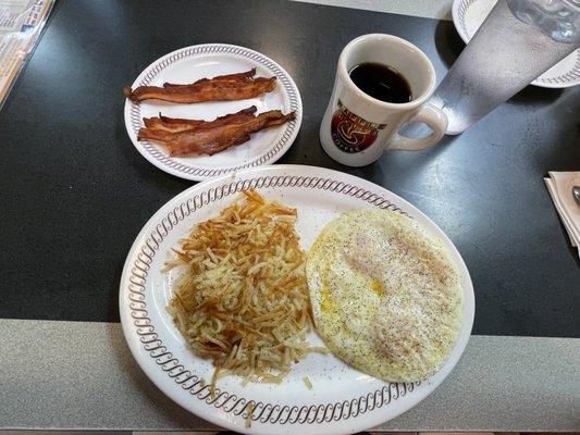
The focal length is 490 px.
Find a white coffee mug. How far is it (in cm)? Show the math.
Pixel: (372, 115)
Endpoints: (343, 163), (414, 46)
Span in the image = √((414 − 343)² + (163 − 46)²) = 137 px
Actual span ≈ 10.8 cm
Depth = focal length × actual span / span in the image = 490 × 10.8 / 137 = 38.6 cm
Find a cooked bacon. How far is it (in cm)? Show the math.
Pixel: (216, 134)
Endpoints: (139, 139), (295, 116)
Span in the image = √((295 − 139)² + (139 − 116)²) = 158 px
Actual span ≈ 13.7 cm
Depth = focal length × actual span / span in the image = 490 × 13.7 / 158 = 42.5 cm
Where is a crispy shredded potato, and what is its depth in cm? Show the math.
Pixel: (245, 290)
Endpoints: (243, 193), (251, 380)
Span in the image = √((251 − 243)² + (380 − 193)²) = 187 px
Actual span ≈ 13.9 cm
Depth = focal length × actual span / span in the image = 490 × 13.9 / 187 = 36.4 cm
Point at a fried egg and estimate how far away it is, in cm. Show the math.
Pixel: (384, 295)
Endpoints: (341, 216), (428, 375)
Span in the image = √((428 − 341)² + (375 − 216)²) = 181 px
Actual span ≈ 13.8 cm
Depth = focal length × actual span / span in the image = 490 × 13.8 / 181 = 37.4 cm
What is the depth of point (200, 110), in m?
0.46
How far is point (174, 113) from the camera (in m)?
0.45
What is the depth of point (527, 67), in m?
0.41
